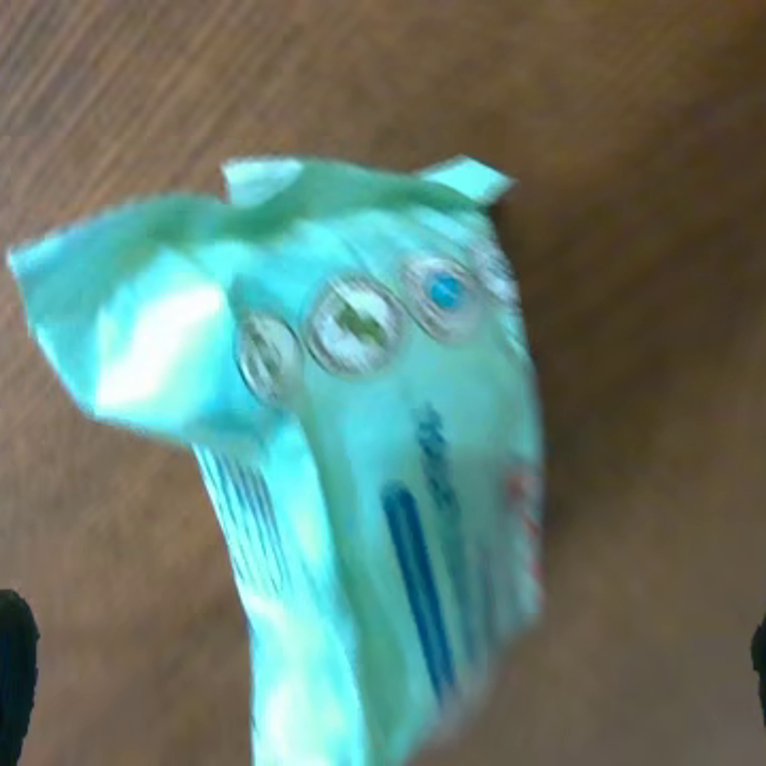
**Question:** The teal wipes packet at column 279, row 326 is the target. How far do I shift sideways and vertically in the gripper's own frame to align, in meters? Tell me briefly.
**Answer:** You'd move 0.017 m to the left and 0.039 m up.

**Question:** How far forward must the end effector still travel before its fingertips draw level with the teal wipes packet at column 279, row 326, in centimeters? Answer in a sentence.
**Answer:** Only counting the approach direction, the teal wipes packet at column 279, row 326 is forward of the fingertip plane by 1.4 cm.

